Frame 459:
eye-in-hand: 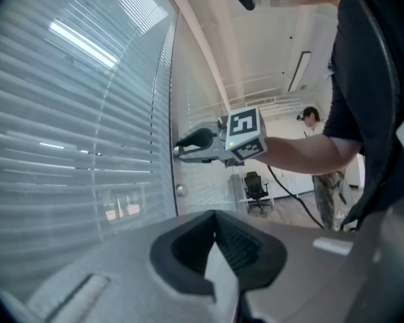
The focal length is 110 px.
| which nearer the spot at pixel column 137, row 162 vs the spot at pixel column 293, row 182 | The spot at pixel column 137, row 162. |
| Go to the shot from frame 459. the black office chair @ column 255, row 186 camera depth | 2646 mm. |
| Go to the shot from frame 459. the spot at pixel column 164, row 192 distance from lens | 253 mm. |
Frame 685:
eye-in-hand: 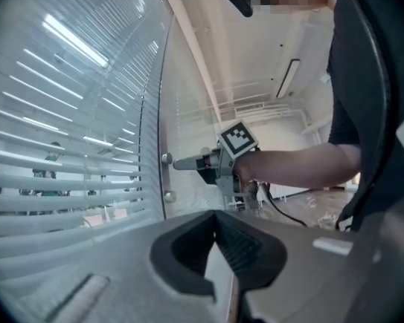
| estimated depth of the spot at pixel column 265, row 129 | 3056 mm. |
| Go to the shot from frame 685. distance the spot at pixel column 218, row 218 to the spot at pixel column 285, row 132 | 3848 mm. |
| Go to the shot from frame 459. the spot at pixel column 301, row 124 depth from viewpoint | 2533 mm. |
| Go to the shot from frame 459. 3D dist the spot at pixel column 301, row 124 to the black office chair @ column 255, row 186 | 2368 mm. |
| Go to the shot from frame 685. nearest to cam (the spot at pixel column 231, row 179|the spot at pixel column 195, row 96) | The spot at pixel column 231, row 179. |
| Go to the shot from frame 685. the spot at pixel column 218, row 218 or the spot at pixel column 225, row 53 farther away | The spot at pixel column 225, row 53. |
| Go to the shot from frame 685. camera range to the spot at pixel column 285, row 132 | 2860 mm. |
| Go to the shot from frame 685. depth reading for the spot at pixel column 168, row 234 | 67 mm. |
